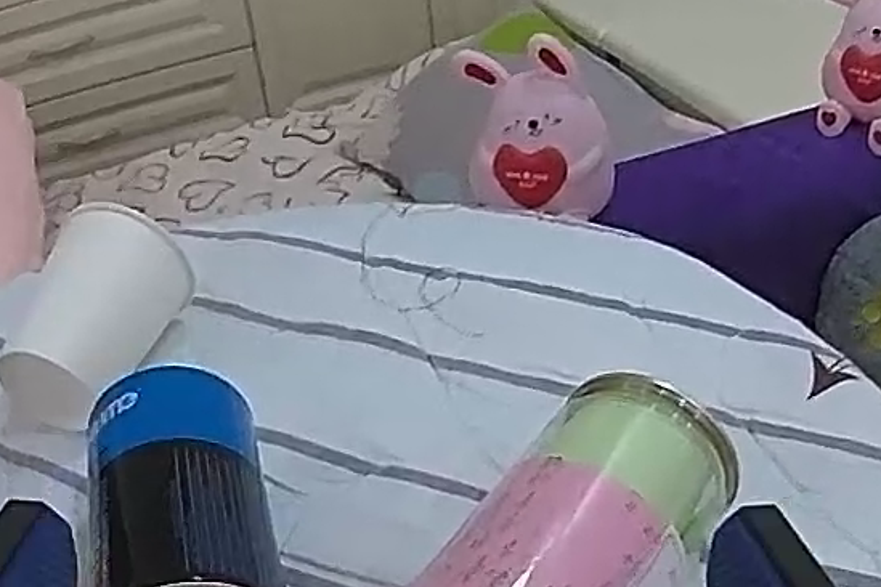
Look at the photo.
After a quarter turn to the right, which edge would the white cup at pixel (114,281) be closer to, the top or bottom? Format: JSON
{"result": "top"}
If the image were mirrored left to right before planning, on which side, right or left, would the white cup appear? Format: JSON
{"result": "right"}
